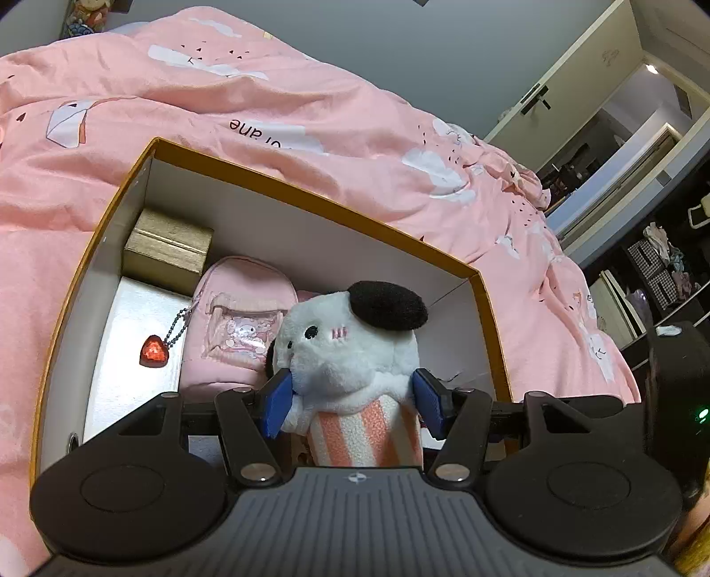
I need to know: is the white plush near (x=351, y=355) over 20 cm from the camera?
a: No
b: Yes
a
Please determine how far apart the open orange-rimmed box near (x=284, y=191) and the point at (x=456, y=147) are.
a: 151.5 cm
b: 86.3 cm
b
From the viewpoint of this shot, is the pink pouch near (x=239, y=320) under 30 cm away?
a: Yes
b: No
a
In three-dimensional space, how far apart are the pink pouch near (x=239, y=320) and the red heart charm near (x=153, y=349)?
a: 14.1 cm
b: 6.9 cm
b
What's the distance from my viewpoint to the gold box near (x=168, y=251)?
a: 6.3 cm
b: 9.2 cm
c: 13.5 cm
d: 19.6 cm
d
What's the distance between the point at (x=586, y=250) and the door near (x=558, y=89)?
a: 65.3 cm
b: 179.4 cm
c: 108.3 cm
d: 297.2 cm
c
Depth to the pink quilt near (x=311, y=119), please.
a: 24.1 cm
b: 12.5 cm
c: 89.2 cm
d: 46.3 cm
d
